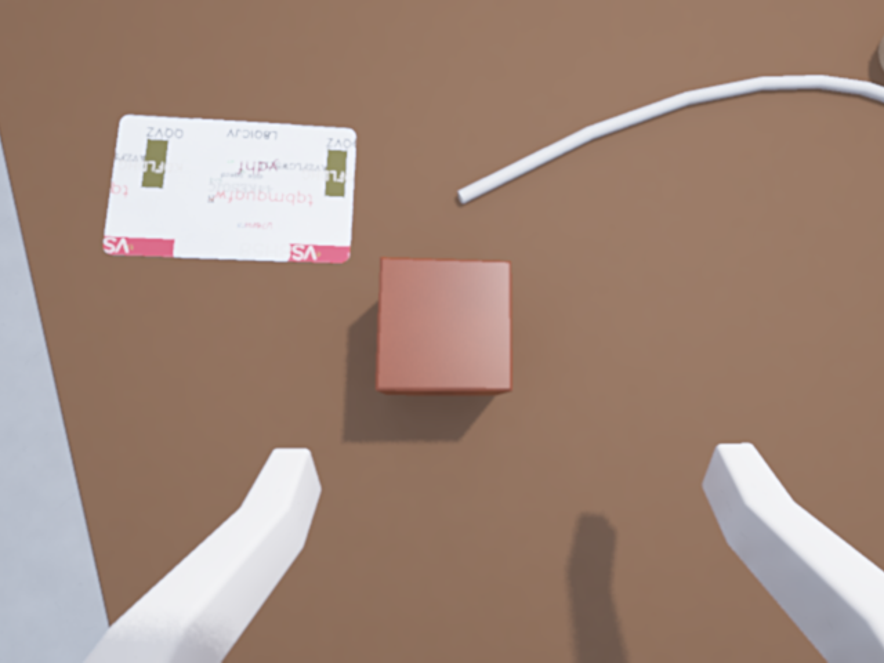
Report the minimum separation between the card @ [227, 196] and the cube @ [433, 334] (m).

0.019

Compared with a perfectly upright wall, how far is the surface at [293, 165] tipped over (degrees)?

90

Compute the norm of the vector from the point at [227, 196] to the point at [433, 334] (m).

0.103

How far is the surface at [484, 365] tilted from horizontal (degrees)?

0

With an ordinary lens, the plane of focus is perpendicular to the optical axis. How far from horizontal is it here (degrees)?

9

